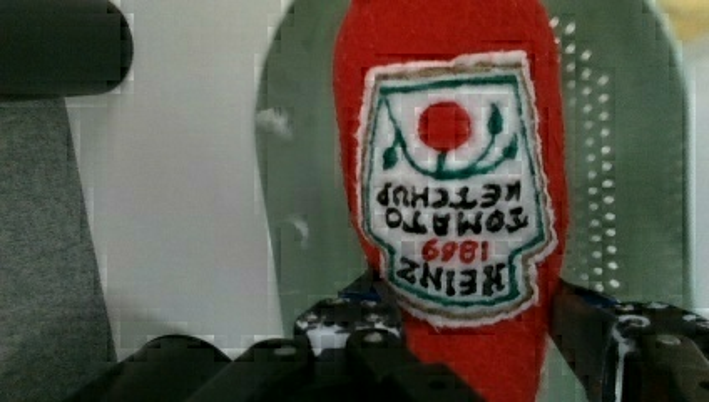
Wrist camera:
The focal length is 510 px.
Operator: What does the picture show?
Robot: A red felt ketchup bottle with a stitched label appears upside down over a grey-green surface with white dots, with dark gripper parts at the bottom of the view.
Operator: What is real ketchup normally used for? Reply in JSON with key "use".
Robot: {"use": "adding flavour to food as a condiment"}
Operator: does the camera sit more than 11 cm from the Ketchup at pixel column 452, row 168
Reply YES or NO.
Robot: YES.
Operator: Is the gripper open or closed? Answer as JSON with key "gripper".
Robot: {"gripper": "open"}
